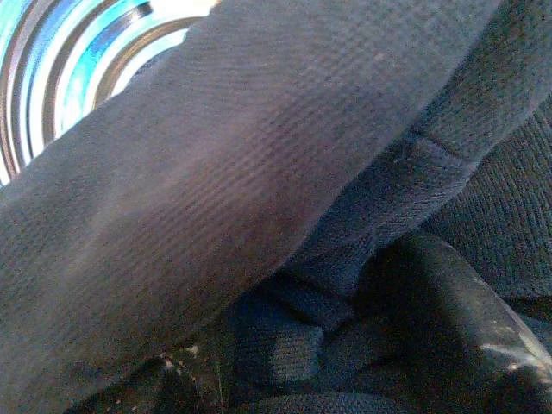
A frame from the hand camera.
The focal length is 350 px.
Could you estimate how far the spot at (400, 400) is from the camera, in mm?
73
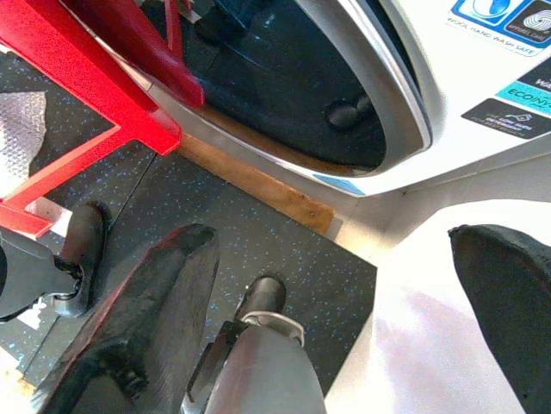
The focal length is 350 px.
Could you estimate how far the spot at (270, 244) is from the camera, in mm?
655
